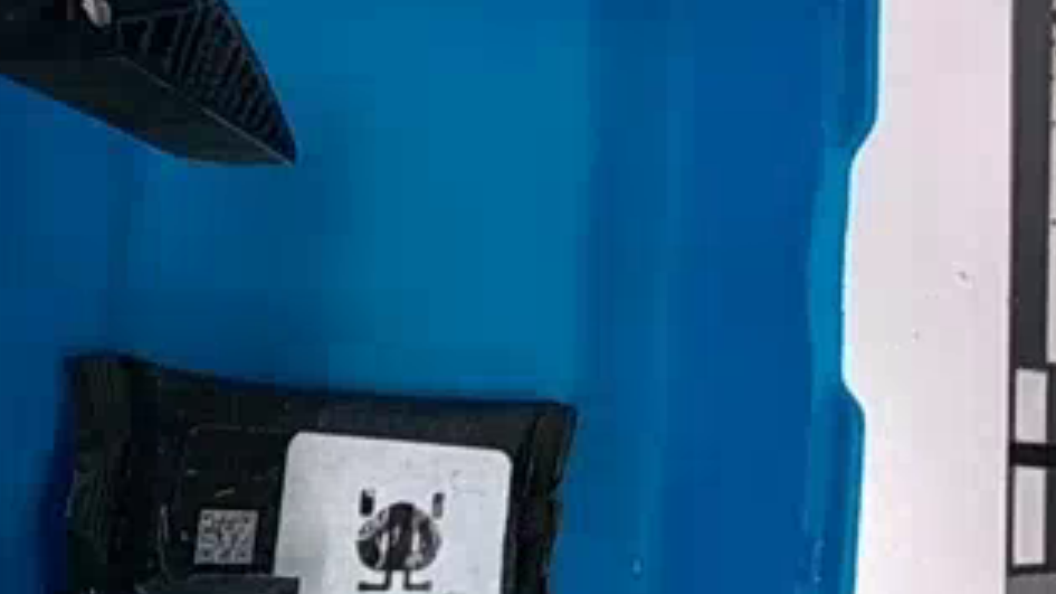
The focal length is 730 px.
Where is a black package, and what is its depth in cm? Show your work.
Location: (380, 495)
Edge pixels: (70, 501), (550, 552)
Apparent size = sqrt((550 - 70)^2 + (552 - 501)^2) = 483 px
Physical size: about 13.1 cm
Depth = focal length * physical size / apparent size = 730 * 13.1 / 483 = 19.8 cm
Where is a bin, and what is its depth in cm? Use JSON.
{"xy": [548, 226], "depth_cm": 25.9}
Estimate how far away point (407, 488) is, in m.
0.206
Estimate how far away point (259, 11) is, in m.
0.220
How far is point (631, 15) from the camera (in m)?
0.273
